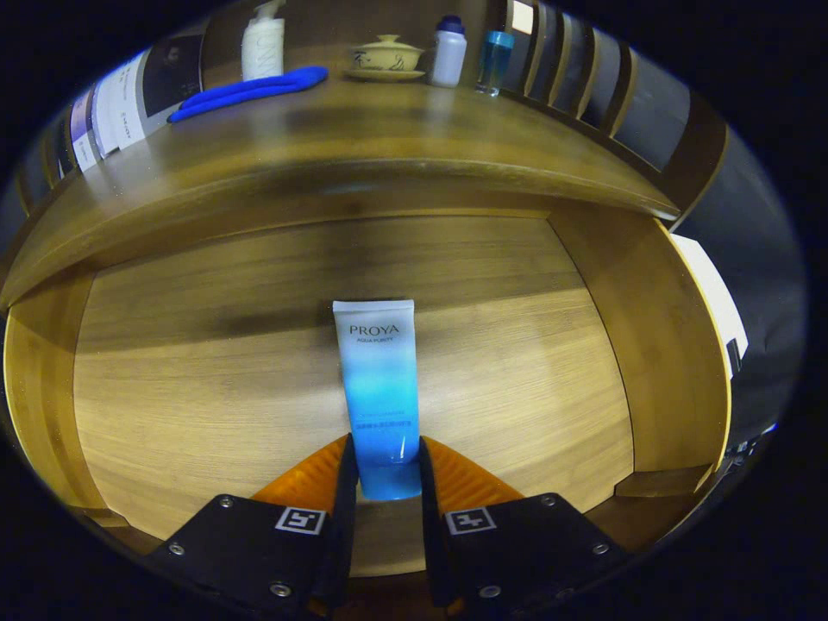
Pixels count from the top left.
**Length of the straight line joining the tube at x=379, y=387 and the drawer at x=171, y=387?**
15.4 centimetres

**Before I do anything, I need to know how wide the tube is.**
3.3 centimetres

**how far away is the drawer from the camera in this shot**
15.3 centimetres

